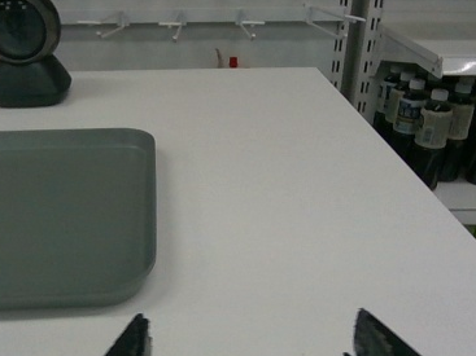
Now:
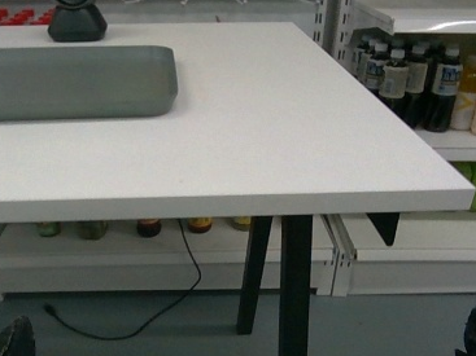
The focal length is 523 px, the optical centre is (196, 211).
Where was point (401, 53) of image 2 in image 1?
[444, 94]
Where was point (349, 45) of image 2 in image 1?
[375, 77]
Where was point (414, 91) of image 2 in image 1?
[457, 137]
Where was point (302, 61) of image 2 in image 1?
[344, 149]
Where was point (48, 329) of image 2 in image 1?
out of view
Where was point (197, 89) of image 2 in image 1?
[191, 219]
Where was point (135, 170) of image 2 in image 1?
out of view
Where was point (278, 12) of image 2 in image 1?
[290, 38]
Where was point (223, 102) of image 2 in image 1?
[233, 257]
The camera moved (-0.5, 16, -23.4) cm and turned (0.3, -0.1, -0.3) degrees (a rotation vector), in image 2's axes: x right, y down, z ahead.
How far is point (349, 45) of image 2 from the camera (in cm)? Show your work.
Same point in image 1: (375, 77)
Lens distortion: small
With the camera's turn undone = (375, 77) rotated by (-0.3, 0.1, 0.3) degrees = (376, 81)
Disparity in y = 81 - 45 = 36 px
Pixels from centre = 81 - 211 = -130 px
Depth = (focal length * move down - pixels from centre * move ahead) / disparity = (523 * 16 - (-130) * (-23.4)) / 36 = (8368 - 3042) / 36 = 5326 / 36 = 147.9 cm
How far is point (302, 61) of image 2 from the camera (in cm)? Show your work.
Same point in image 1: (344, 149)
Lens distortion: small
With the camera's turn undone = (344, 149) rotated by (-0.3, 0.1, 0.3) degrees = (345, 153)
Disparity in y = 153 - 61 = 92 px
Pixels from centre = 153 - 211 = -58 px
Depth = (focal length * move down - pixels from centre * move ahead) / disparity = (523 * 16 - (-58) * (-23.4)) / 92 = (8368 - 1357.2) / 92 = 7010.8 / 92 = 76.2 cm
